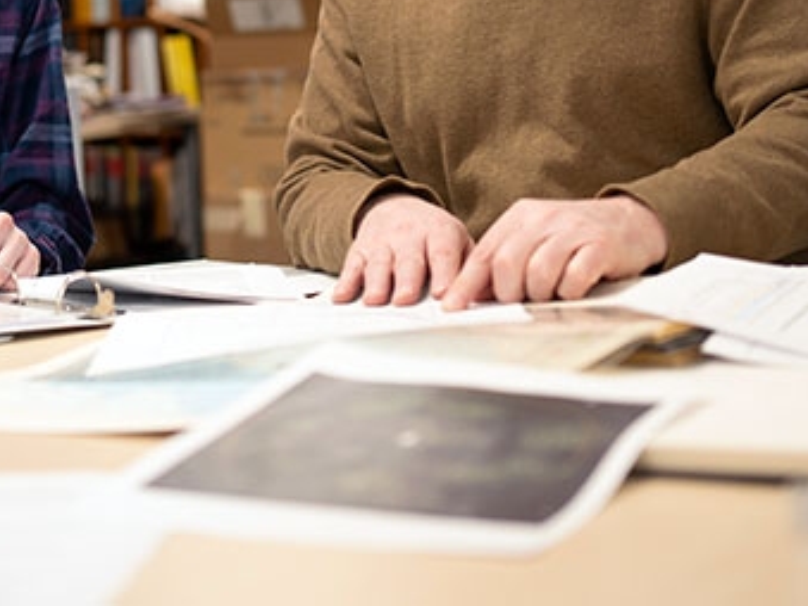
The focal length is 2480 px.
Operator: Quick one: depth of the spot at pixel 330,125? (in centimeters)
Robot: 213.9 cm
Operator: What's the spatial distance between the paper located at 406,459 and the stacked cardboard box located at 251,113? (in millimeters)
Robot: 2547 mm
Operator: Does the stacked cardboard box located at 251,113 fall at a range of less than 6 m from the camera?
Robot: Yes
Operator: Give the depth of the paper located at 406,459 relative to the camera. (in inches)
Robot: 58.0 in
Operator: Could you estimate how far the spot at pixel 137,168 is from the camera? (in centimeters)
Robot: 467.1 cm
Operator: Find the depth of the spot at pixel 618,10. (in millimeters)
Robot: 2031 mm
